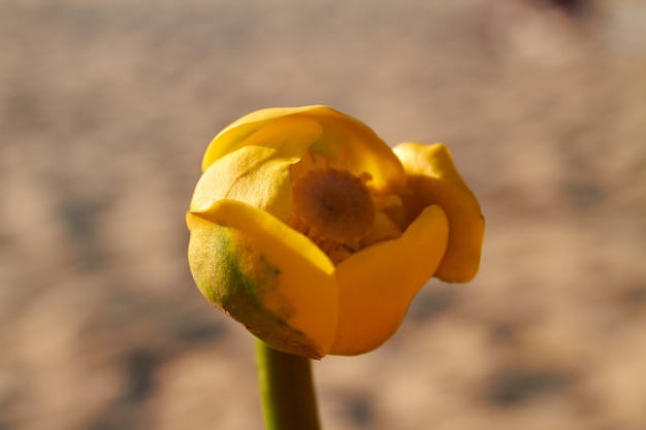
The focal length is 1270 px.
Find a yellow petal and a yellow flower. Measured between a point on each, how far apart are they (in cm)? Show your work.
Yellow petal: at (328, 142), depth ≈ 19.2 cm
Yellow flower: at (325, 228), depth ≈ 17.9 cm
Gap in the image plane ≈ 1.3 cm
Depth gap = 19.2 − 17.9 = 1.3 cm
Straight-line distance = √(gap in the image plane² + depth gap²) = √(1.3² + 1.3²) = 1.8 cm
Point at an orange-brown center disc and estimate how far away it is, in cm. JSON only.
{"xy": [333, 205], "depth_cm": 17.7}
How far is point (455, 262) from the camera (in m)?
0.19
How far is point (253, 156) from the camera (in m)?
0.18
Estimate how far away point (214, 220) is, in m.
0.17
